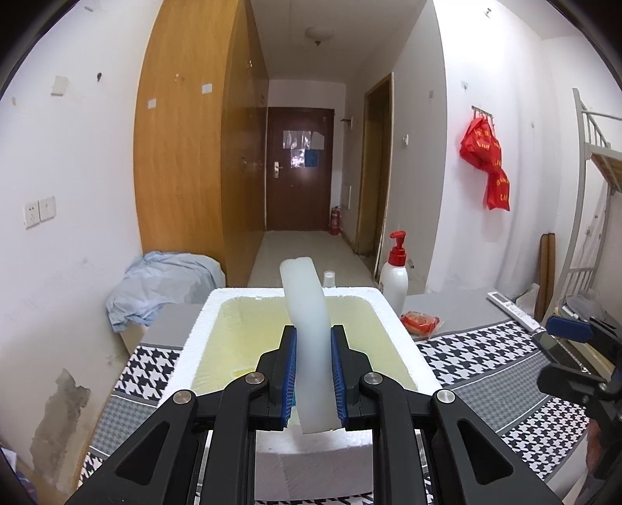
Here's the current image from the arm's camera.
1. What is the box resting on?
It rests on a table covered with a grey, black and white patterned cloth.
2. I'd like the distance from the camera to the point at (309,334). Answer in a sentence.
It's roughly 0.12 meters from the lens.
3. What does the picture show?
A gripper holds a pale, elongated object over an open white box in a room with white walls and a wooden cabinet.
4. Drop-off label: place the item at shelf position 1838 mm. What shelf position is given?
The shelf position given is 1838 mm.
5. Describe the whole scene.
Black gripper jaws with blue strips hold a whitish, elongated object above an open white box on a table with a patterned cloth. Around the box are a white bottle with a red pump top, a red packet and a white remote-like object. Behind the table are a tall wooden cabinet, a hallway leading to a dark brown door, red bags hanging on the wall and part of a metal bunk bed.
